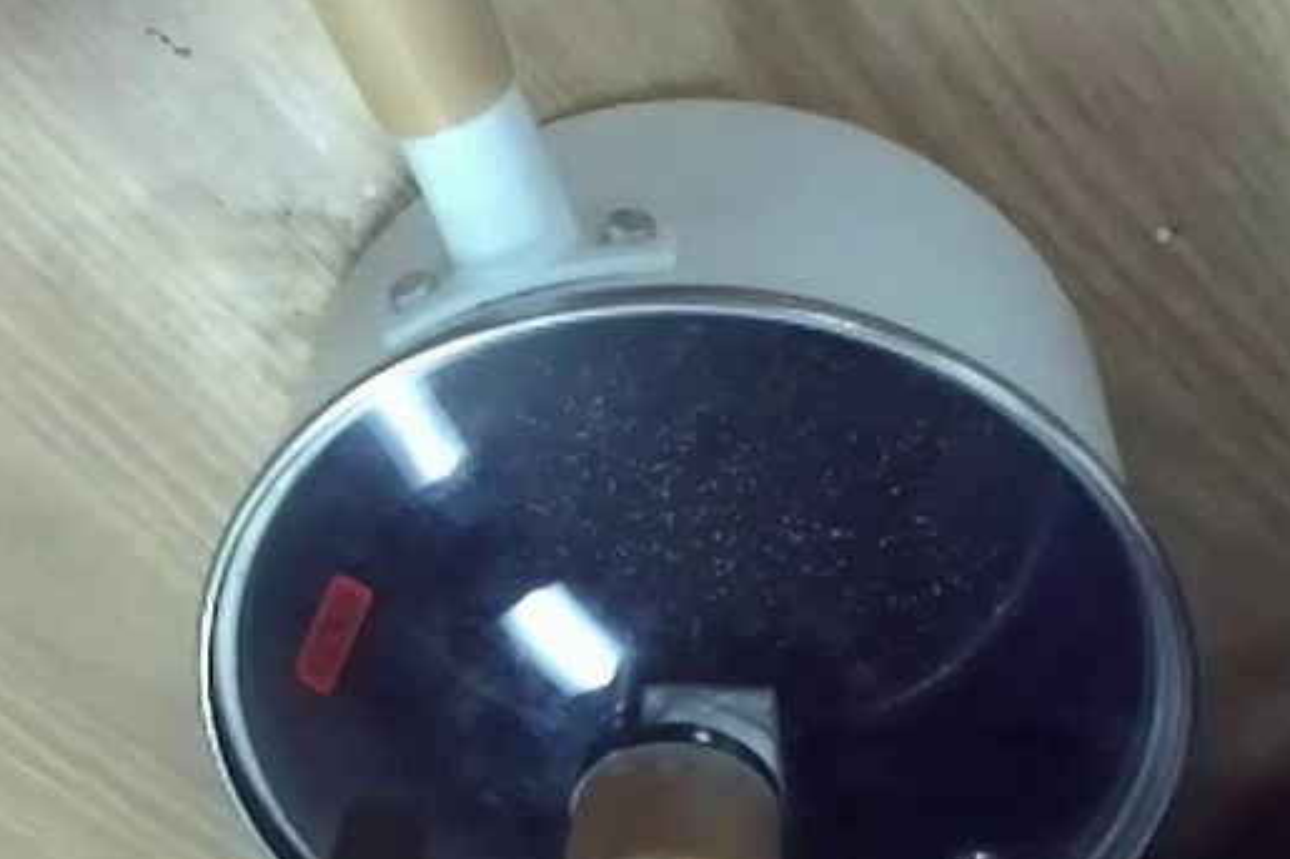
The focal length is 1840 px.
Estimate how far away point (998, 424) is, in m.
0.27
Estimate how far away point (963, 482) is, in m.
0.28
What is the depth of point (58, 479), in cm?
39.8
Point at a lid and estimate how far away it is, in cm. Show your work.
Position in the image: (690, 514)
Edge pixels: (209, 674), (1188, 674)
Size in pixels = 1188 - 209 = 979 px
Physical size ≈ 16.5 cm
Depth = focal length * physical size / size in pixels = 1840 * 16.5 / 979 = 31.0 cm
